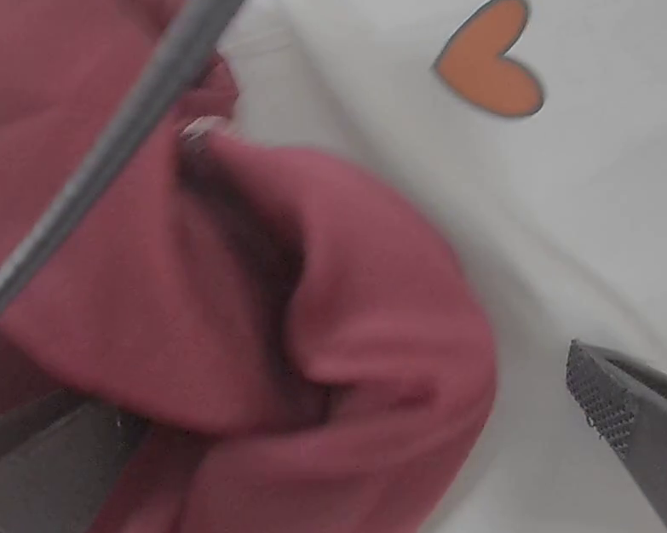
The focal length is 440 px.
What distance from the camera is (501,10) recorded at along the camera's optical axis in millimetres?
116

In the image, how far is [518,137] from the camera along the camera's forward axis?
10.9 centimetres

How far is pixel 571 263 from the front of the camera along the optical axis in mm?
99

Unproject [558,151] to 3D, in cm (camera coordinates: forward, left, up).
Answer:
(10.3, -5.9, 2.8)

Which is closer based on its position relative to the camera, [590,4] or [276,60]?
[590,4]

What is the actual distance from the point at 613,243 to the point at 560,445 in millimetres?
49

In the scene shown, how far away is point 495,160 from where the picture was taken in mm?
112

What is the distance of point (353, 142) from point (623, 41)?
88 mm

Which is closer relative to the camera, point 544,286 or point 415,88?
point 544,286

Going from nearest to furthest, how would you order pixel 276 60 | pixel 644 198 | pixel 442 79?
pixel 644 198, pixel 442 79, pixel 276 60

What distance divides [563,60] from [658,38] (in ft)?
0.092

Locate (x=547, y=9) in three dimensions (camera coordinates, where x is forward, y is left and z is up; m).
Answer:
(0.108, -0.065, 0.075)

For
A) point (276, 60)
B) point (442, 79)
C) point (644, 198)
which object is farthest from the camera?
point (276, 60)

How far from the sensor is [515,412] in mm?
101

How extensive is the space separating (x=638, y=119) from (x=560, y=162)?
24mm

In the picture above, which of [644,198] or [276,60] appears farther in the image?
[276,60]

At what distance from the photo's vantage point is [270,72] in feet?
0.536

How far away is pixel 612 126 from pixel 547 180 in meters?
0.023

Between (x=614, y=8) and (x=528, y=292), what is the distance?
0.085 metres

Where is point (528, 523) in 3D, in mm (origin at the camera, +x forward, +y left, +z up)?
(96, -43, -63)

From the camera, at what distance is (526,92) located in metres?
0.110

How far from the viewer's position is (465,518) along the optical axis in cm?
10.4

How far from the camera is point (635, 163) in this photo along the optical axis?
9.2cm
